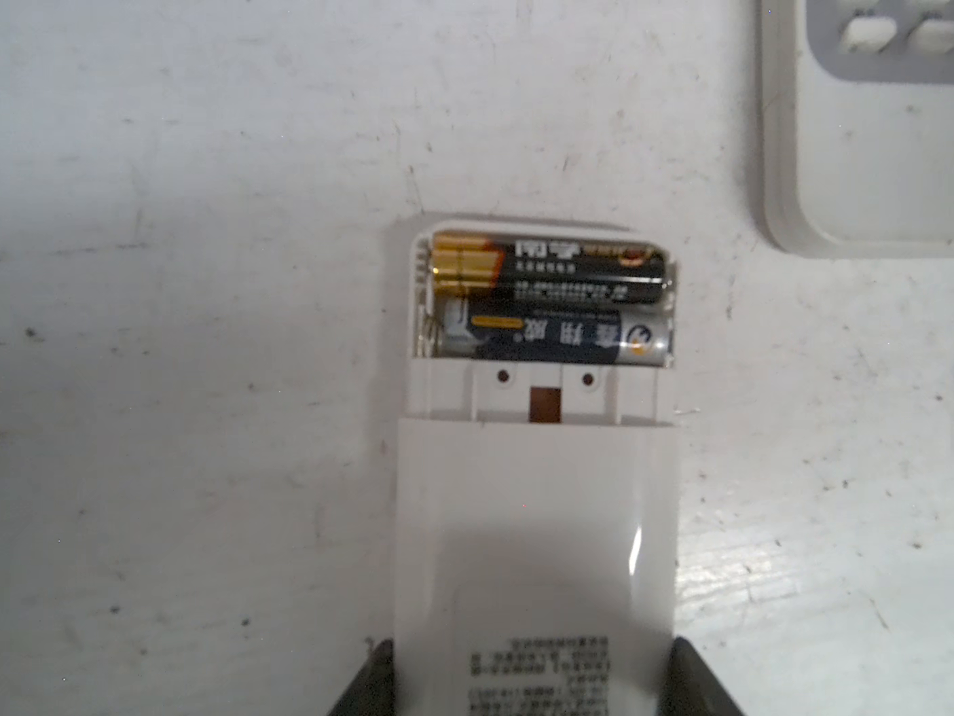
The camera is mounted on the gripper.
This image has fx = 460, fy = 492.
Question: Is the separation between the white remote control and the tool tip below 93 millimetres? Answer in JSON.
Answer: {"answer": false}

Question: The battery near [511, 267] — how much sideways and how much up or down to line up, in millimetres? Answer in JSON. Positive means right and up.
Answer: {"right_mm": -2, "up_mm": 70}

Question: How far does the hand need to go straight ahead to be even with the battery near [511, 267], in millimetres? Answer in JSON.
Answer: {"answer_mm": 25}

